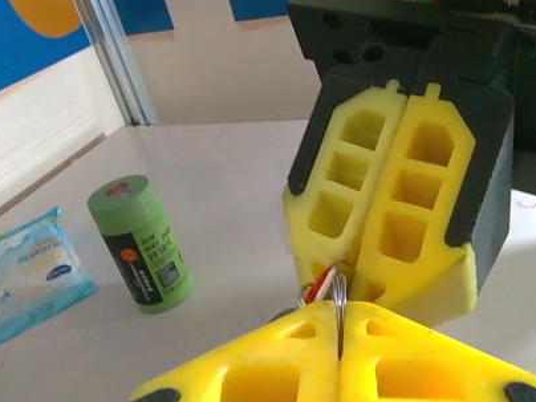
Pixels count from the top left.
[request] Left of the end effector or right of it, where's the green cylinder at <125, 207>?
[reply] left
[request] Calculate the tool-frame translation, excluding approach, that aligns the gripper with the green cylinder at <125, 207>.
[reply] Shift 15.9 centimetres to the left and 14.4 centimetres down.
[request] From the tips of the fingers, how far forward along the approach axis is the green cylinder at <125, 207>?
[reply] 25.7 centimetres ahead.
